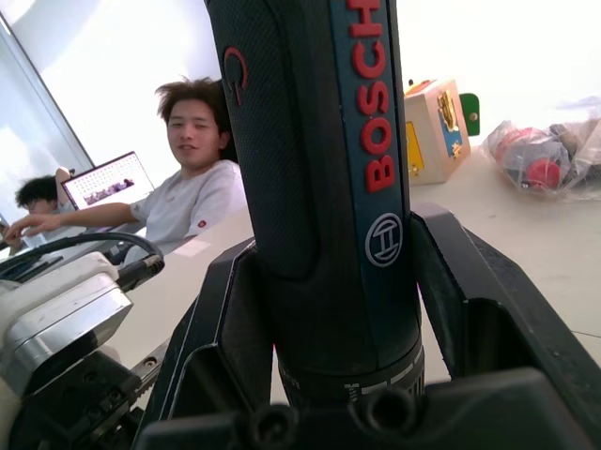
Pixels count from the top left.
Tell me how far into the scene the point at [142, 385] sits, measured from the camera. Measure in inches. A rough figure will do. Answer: I'd say 7 inches.
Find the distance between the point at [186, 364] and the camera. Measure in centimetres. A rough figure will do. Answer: I'd estimate 6 centimetres.
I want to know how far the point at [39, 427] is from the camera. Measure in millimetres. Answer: That's 133 millimetres.
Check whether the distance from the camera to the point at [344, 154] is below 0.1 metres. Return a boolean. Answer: True
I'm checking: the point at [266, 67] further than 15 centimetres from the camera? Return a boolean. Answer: False
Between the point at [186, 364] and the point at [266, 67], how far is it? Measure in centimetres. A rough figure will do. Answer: Best guess: 5 centimetres.
